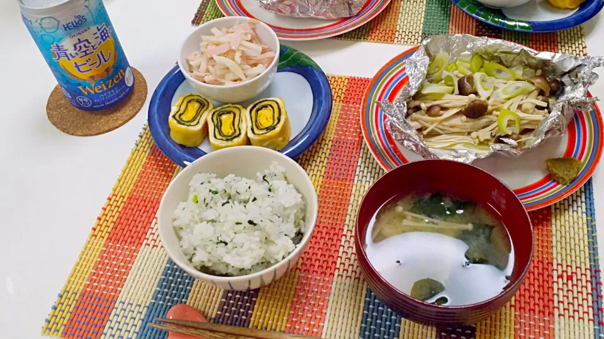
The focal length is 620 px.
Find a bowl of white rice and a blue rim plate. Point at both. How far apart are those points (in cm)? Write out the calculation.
Bowl of white rice: pixel (238, 216), depth ~ 42.3 cm
Blue rim plate: pixel (284, 65), depth ~ 58.1 cm
Gap across the image ~ 13.3 cm
Depth gap = 58.1 - 42.3 = 15.8 cm
Distance = sqrt(gap across the image**2 + depth gap**2) = sqrt(13.3**2 + 15.8**2) = 20.7 cm
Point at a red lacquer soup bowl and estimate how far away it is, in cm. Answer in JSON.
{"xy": [453, 187], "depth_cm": 44.5}
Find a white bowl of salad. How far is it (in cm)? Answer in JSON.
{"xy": [229, 59], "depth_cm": 54.9}
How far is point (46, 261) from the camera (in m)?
0.477
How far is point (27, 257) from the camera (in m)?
0.481
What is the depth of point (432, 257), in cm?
42.3
